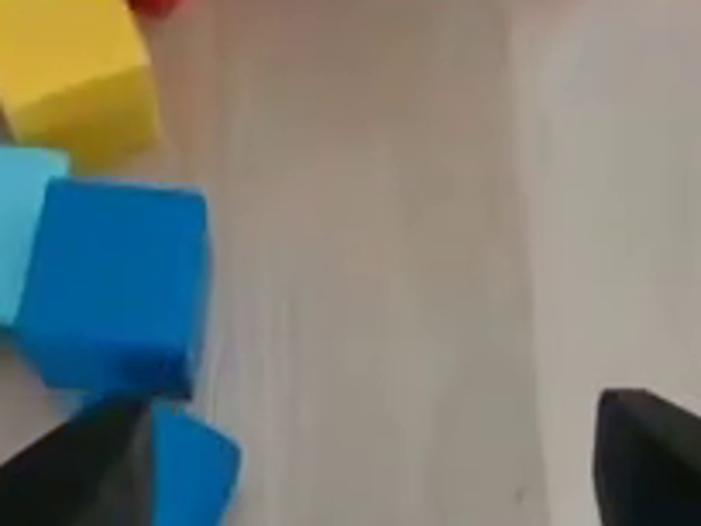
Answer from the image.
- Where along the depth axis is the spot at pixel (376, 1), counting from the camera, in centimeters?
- 25 cm.
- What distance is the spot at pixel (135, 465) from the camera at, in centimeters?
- 10 cm.
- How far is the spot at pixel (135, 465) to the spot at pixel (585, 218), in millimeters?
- 155 mm.
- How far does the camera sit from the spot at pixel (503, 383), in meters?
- 0.22 m.
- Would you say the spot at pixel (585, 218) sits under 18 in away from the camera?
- Yes.
